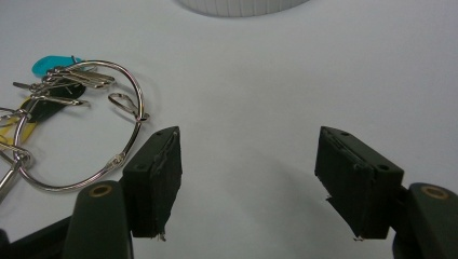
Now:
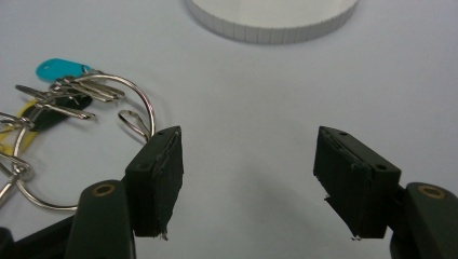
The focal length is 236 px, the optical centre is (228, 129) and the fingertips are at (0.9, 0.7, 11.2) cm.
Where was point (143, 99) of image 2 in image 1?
[130, 80]
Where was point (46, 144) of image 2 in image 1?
[45, 133]
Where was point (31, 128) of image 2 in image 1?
[29, 119]
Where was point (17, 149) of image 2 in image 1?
[17, 138]
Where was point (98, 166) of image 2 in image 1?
[94, 148]
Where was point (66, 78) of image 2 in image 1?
[56, 68]
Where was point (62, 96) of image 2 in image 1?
[55, 87]
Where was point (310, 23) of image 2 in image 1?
out of view
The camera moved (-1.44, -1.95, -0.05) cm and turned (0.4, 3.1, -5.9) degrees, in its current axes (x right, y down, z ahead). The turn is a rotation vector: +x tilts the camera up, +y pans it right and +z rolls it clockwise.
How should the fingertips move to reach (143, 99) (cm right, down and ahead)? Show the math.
In image 1: (130, 80)
Lens distortion: small
With the camera's turn undone = (130, 80) rotated by (-0.4, -3.1, 5.9) degrees = (121, 70)
Disparity in y = 70 - 99 = -29 px
Pixels from centre = 70 - 129 = -59 px
Depth = (focal length × move down - pixels from centre × move ahead) / disparity = (236 × (-1.95) - (-59) × (-0.05)) / (-29) = (-460.2 - 2.95) / (-29) = -463.15 / (-29) = 16.0 cm
Right of the camera = (x - centre x) × depth / focal length = (143 - 228) × 16.0 / 236 = -5.8 cm
Down from the camera = (y - centre y) × depth / focal length = (99 - 129) × 16.0 / 236 = -2.0 cm
From the fingertips = (right, down, depth) - fingertips = (-5.8, -2.0, 16.0) - (0.9, 0.7, 11.2) = (-6.7, -2.7, 4.8) cm
Would the fingertips close on that exact spot? no
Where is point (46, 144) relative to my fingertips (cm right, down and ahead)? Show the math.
In image 1: (45, 133)
Lens distortion: small
With the camera's turn undone = (45, 133) rotated by (-0.4, -3.1, 5.9) degrees = (24, 115)
Disparity in y = 115 - 144 = -29 px
Pixels from centre = 115 - 129 = -14 px
Depth = (focal length × move down - pixels from centre × move ahead) / disparity = (236 × (-1.95) - (-14) × (-0.05)) / (-29) = (-460.2 - 0.7) / (-29) = -460.9 / (-29) = 15.9 cm
Right of the camera = (x - centre x) × depth / focal length = (46 - 228) × 15.9 / 236 = -12.3 cm
Down from the camera = (y - centre y) × depth / focal length = (144 - 129) × 15.9 / 236 = 1.0 cm
From the fingertips = (right, down, depth) - fingertips = (-12.3, 1.0, 15.9) - (0.9, 0.7, 11.2) = (-13.2, 0.3, 4.7) cm
Would the fingertips close on that exact spot? no
